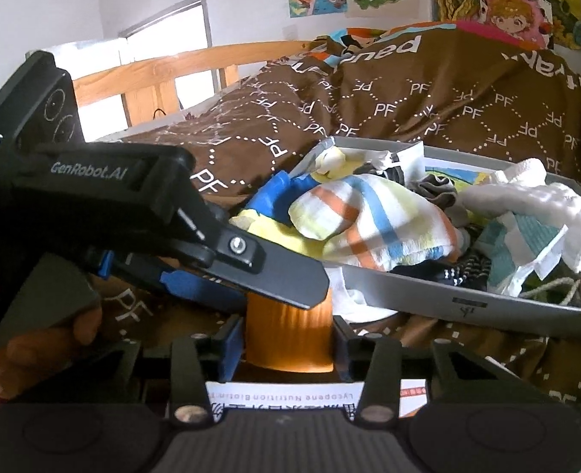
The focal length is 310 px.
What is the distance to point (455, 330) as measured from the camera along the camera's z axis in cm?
18.8

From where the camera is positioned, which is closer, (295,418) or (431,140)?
(295,418)

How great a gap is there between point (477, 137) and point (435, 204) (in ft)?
0.828

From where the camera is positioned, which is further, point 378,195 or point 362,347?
point 378,195

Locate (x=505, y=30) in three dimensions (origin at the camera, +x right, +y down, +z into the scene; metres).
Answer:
(0.666, -0.642, 0.647)

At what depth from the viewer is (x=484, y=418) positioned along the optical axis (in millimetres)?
47

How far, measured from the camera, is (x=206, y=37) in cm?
131.2

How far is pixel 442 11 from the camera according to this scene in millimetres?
740

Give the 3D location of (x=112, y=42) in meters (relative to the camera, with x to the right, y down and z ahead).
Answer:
(-1.172, -1.306, 1.570)

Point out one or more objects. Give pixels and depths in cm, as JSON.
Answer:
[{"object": "orange cup", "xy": [287, 333], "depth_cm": 11.4}]

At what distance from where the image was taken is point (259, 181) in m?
0.337

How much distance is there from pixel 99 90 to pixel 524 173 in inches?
23.50

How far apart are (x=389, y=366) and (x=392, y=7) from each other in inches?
45.33

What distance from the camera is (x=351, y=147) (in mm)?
404

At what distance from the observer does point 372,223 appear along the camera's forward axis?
234 millimetres

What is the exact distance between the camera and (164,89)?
0.540 meters

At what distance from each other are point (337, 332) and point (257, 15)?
141.6cm

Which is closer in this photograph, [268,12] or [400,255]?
[400,255]
